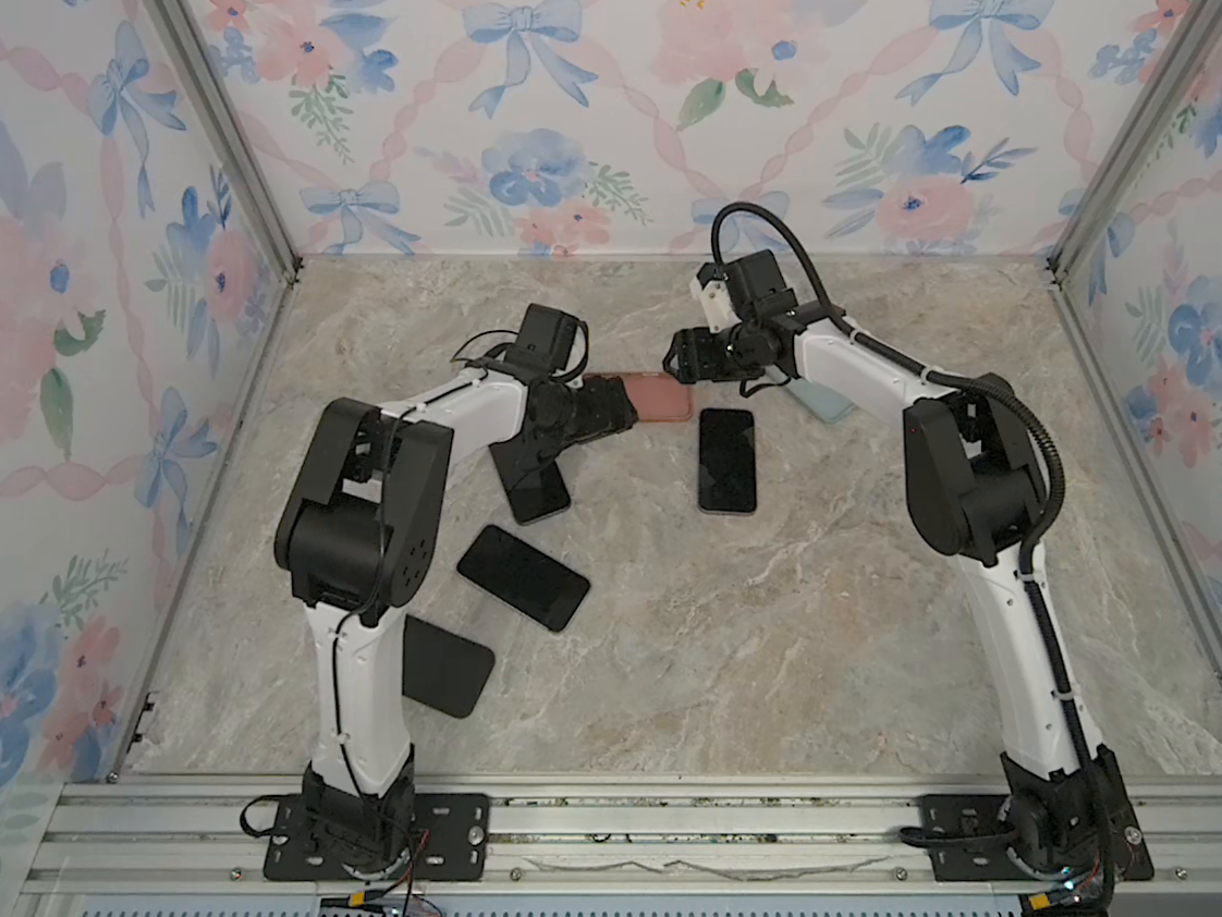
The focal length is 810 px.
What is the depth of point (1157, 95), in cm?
101.6
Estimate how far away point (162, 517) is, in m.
0.95
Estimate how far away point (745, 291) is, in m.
0.90
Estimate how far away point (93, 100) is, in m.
0.83
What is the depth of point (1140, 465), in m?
1.07
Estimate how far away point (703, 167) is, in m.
1.15
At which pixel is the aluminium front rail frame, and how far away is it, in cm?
(743, 851), 75.9 cm
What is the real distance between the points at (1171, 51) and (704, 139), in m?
0.57
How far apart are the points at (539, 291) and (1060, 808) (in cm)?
85.5
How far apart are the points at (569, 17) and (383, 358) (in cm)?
50.8
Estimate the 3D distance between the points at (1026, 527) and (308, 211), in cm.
102.4
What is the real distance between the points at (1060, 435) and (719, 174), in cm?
56.7
